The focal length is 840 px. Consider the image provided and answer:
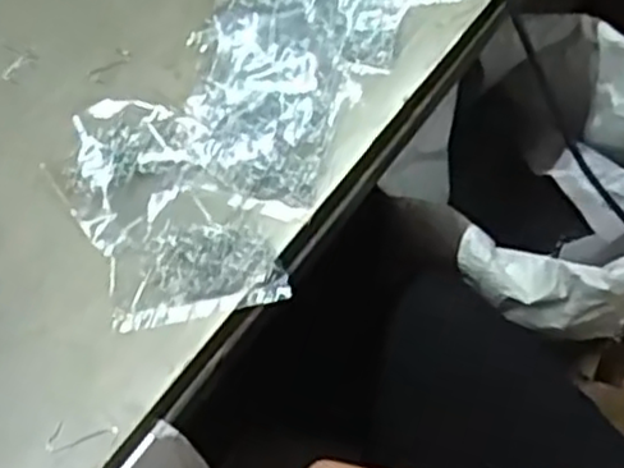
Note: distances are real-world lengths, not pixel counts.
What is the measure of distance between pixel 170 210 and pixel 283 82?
0.378 ft

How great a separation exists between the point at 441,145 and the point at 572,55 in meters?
0.159

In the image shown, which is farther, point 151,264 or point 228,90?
point 228,90

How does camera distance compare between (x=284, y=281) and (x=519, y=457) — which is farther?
(x=519, y=457)

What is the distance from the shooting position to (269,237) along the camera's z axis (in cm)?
49.0

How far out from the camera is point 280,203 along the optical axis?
0.506 m

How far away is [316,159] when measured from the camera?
52.5 cm

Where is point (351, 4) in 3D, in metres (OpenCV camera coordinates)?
(0.027, -0.160, 0.588)

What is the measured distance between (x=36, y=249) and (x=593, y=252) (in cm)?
43.7

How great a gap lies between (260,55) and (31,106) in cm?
15.9

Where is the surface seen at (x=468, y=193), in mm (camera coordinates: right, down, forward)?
(170, -44, 920)

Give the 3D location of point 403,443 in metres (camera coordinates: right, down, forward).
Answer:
(0.064, 0.146, 0.590)

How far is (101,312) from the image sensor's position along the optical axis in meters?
0.464

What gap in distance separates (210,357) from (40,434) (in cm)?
9.6

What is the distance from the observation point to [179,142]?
0.520 meters

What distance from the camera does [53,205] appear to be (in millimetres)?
504

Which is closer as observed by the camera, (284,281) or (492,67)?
(284,281)

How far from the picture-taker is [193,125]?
1.738 feet

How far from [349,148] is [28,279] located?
0.212 m

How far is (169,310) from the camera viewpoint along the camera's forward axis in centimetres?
46.4

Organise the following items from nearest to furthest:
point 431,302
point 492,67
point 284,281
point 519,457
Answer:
point 284,281 < point 519,457 < point 431,302 < point 492,67

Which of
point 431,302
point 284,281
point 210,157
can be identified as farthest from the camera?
point 431,302

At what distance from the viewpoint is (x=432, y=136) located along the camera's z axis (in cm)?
75.6
